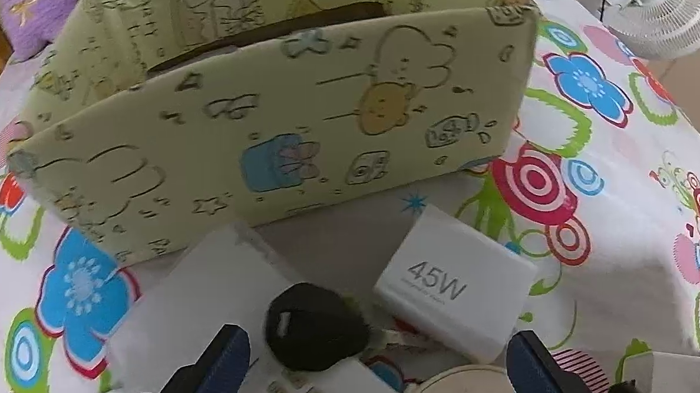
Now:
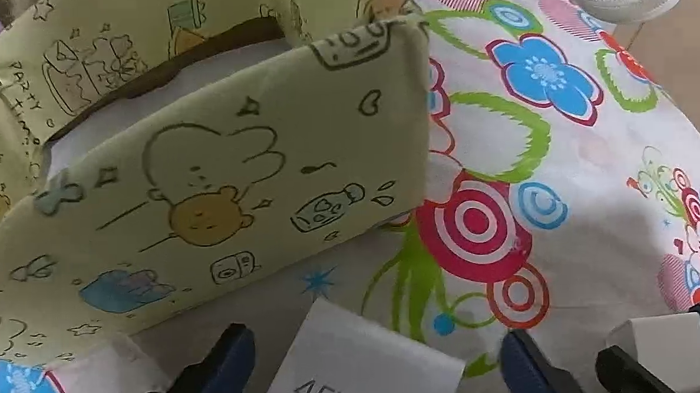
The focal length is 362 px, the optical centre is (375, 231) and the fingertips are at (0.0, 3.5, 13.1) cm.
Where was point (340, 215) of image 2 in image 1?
[455, 140]
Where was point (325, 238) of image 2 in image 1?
[436, 161]
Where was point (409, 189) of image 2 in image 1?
[501, 135]
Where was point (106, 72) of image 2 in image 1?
[229, 17]
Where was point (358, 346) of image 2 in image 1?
[463, 238]
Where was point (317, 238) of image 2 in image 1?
[432, 159]
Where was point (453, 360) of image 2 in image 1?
[530, 261]
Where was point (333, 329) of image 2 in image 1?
[442, 225]
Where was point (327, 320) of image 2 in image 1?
[437, 220]
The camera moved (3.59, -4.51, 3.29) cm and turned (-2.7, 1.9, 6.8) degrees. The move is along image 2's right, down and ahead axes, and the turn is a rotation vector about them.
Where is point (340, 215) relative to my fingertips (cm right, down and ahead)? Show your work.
In image 1: (455, 140)
Lens distortion: small
With the camera's turn undone = (455, 140) rotated by (2.7, -1.9, -6.8) degrees = (431, 114)
Parallax in y = 114 - 215 = -101 px
Pixels from centre = 114 - 231 = -117 px
Depth = (focal length * move down - pixels from centre * move ahead) / parallax = (362 * (-4.51) - (-117) * 3.29) / (-101) = (-1632.62 - (-384.93)) / (-101) = -1247.69 / (-101) = 12.4 cm
Right of the camera = (x - centre x) * depth / focal length = (340 - 375) * 12.4 / 362 = -1.2 cm
Down from the camera = (y - centre y) * depth / focal length = (215 - 231) * 12.4 / 362 = -0.5 cm
Offset = (right, down, depth) - fingertips = (-1.2, -0.5, 12.4) - (0.0, 3.5, 13.1) = (-1.2, -4.0, -0.7) cm
Would closing now pinch that exact spot? no
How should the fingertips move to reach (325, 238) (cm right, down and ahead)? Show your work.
In image 1: (436, 161)
Lens distortion: small
With the camera's turn undone = (436, 161) rotated by (2.7, -1.9, -6.8) degrees = (415, 137)
Parallax in y = 137 - 238 = -101 px
Pixels from centre = 137 - 231 = -94 px
Depth = (focal length * move down - pixels from centre * move ahead) / parallax = (362 * (-4.51) - (-94) * 3.29) / (-101) = (-1632.62 - (-309.26)) / (-101) = -1323.36 / (-101) = 13.1 cm
Right of the camera = (x - centre x) * depth / focal length = (325 - 375) * 13.1 / 362 = -1.8 cm
Down from the camera = (y - centre y) * depth / focal length = (238 - 231) * 13.1 / 362 = 0.3 cm
Offset = (right, down, depth) - fingertips = (-1.8, 0.3, 13.1) - (0.0, 3.5, 13.1) = (-1.8, -3.2, 0.0) cm
Would closing now pinch that exact spot? no
